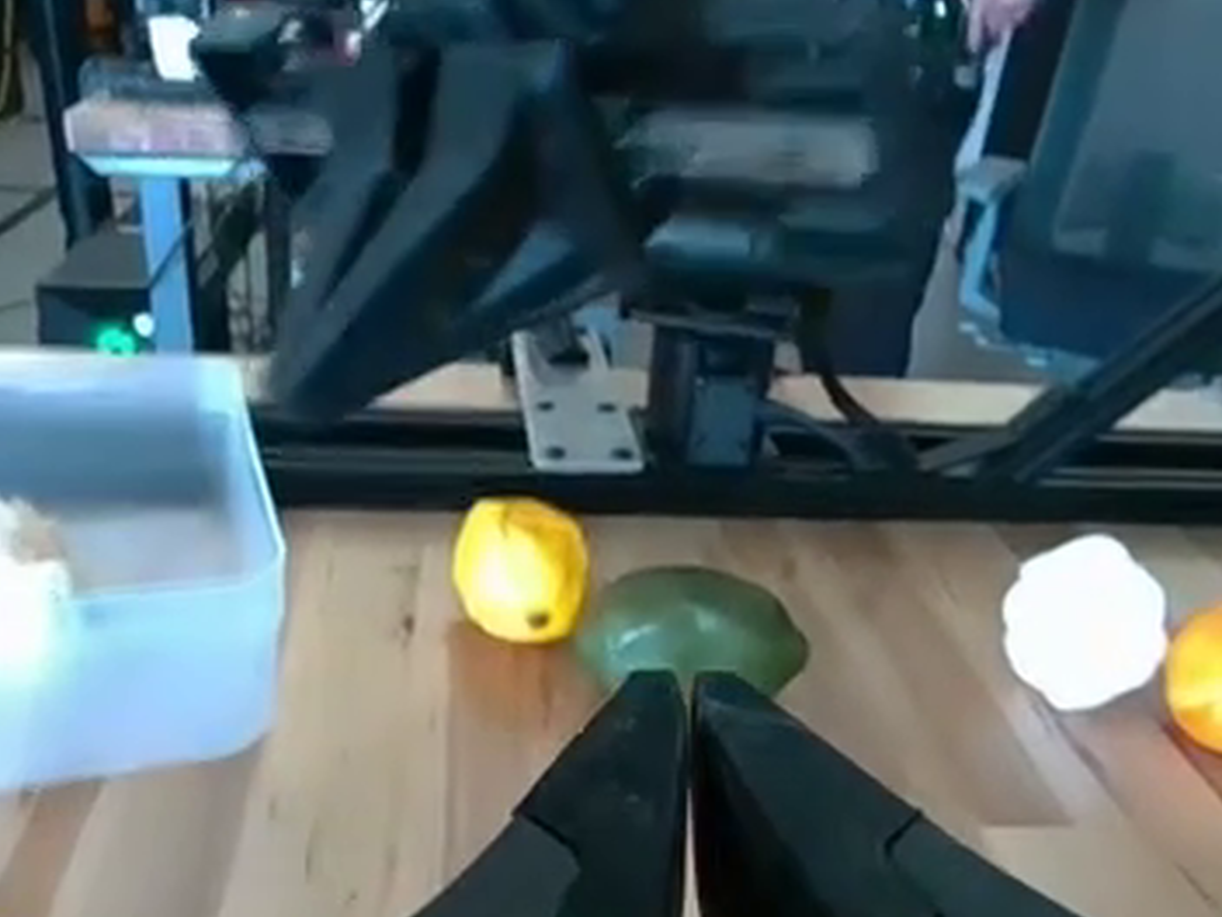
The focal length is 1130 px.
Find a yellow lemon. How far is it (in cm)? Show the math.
Location: (519, 554)
Opposite edges: (520, 498), (520, 640)
Span in the image = 640 − 498 = 142 px
Actual span ≈ 5.2 cm
Distance = focal length × actual span / span in the image = 1130 × 5.2 / 142 = 41.4 cm
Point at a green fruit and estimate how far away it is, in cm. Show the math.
Location: (689, 623)
Opposite edges: (581, 627), (800, 631)
Span in the image = √((800 − 581)² + (631 − 627)²) = 219 px
Actual span ≈ 7.2 cm
Distance = focal length × actual span / span in the image = 1130 × 7.2 / 219 = 37.2 cm
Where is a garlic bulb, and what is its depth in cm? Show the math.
Location: (1088, 606)
Opposite edges: (1007, 658), (1162, 589)
Span in the image = √((1162 − 1007)² + (658 − 589)²) = 170 px
Actual span ≈ 5.7 cm
Distance = focal length × actual span / span in the image = 1130 × 5.7 / 170 = 37.9 cm
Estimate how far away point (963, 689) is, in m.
0.410
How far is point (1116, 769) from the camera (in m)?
0.375
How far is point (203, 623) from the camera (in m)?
0.317
